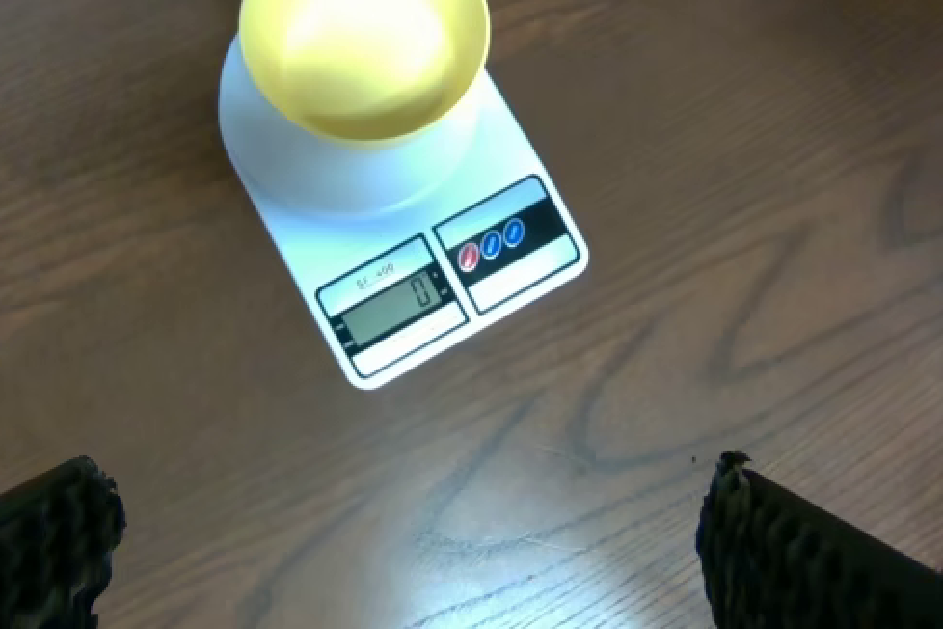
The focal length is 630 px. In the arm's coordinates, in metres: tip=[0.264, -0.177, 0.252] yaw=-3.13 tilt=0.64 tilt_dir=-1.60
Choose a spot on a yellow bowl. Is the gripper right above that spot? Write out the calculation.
Yellow bowl: pixel (365, 8)
Spot straight below the gripper: (399, 429)
Error right in the image ≈ -0.021 m
Error up in the image ≈ 0.223 m
Image right, in the arm's axes = (cos(yaw), sin(yaw)) = (cos(-3.13), sin(-3.13)) = (-1.000, -0.012)
Image up, in the arm's axes = (-sin(yaw), cos(yaw)) = (0.012, -1.000)
Move = error right × image right + error up × image up = -0.021 × (-1.000, -0.012) + 0.223 × (0.012, -1.000) = (0.024, -0.223) m
Target = tip + move = (0.264, -0.177) + (0.024, -0.223) = (0.288, -0.400) m
Distance to move = √(0.024² + (-0.223)²) = 0.224 m
Lined up (within 0.02 m)? 0.224 ≥ 0.02, so no
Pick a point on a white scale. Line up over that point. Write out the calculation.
White scale: pixel (421, 226)
Spot straight below the gripper: (399, 429)
Error right in the image ≈ 0.010 m
Error up in the image ≈ 0.109 m
Image right, in the arm's axes = (cos(yaw), sin(yaw)) = (cos(-3.13), sin(-3.13)) = (-1.000, -0.012)
Image up, in the arm's axes = (-sin(yaw), cos(yaw)) = (0.012, -1.000)
Move = error right × image right + error up × image up = 0.010 × (-1.000, -0.012) + 0.109 × (0.012, -1.000) = (-0.009, -0.109) m
Target = tip + move = (0.264, -0.177) + (-0.009, -0.109) = (0.255, -0.286) m
Distance to move = √((-0.009)² + (-0.109)²) = 0.109 m
Already lined up (within 0.02 m)? 0.109 ≥ 0.02, so no
